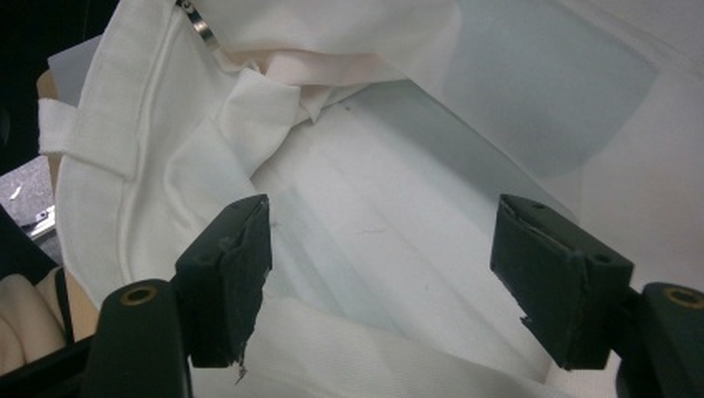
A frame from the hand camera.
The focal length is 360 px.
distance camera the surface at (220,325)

7.0 cm.

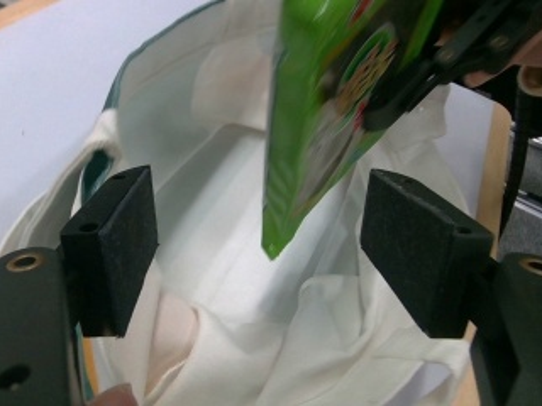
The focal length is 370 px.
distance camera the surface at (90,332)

7.8 cm.

